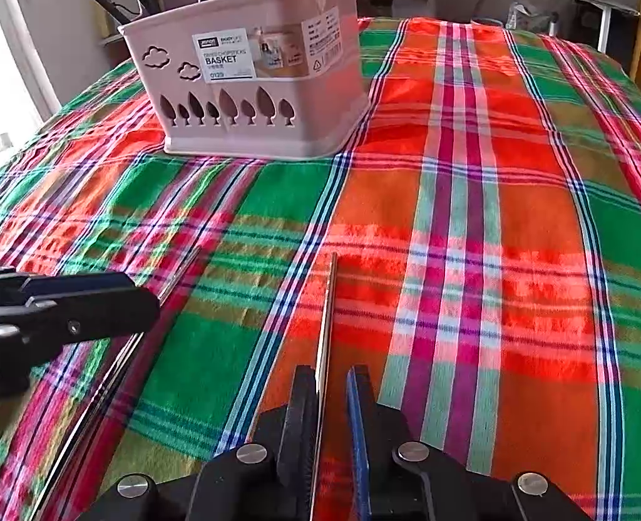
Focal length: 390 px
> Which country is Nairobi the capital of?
Kenya
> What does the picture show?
Black gripper jaws and thin metal rods are seen over a table with a colourful checked covering, with a pale pink plastic basket at the back.
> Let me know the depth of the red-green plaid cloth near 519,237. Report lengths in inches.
6.5 inches
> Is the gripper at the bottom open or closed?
The gripper at the bottom is open, with a gap between its two jaws.
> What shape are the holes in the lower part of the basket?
They are pointed, leaf-like or teardrop shapes in a row.
